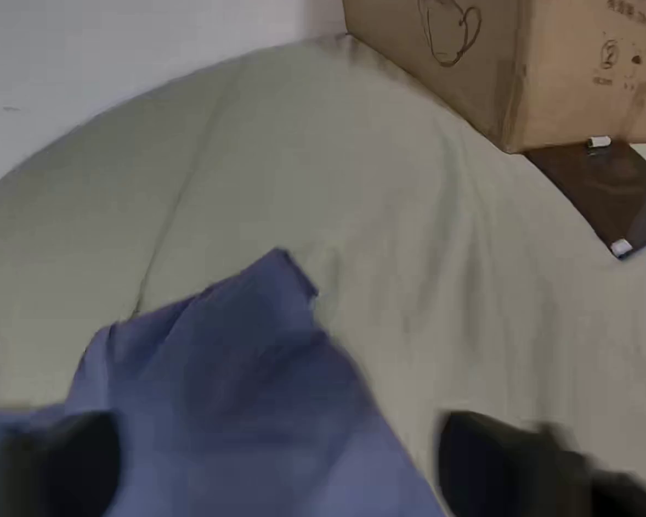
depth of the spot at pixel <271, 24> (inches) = 24.4
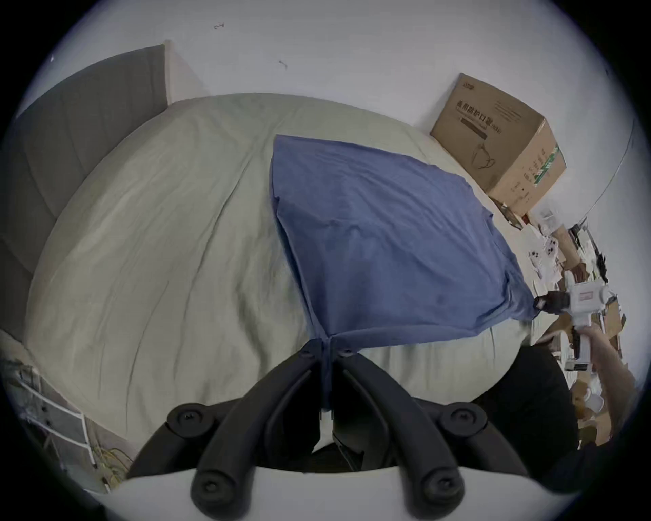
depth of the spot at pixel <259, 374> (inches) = 6.0
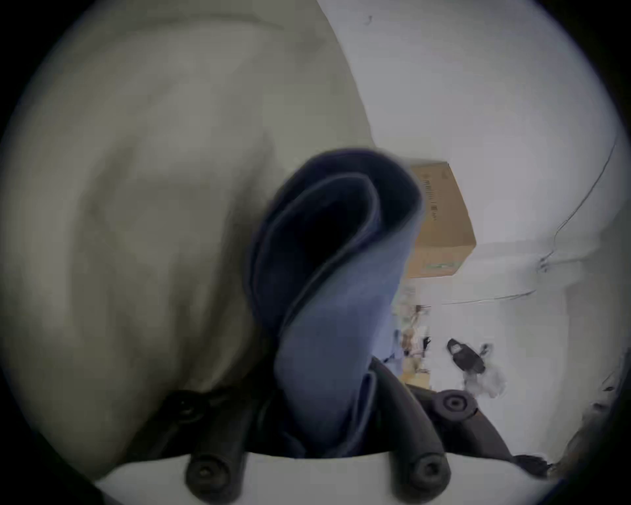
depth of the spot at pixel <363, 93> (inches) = 26.3
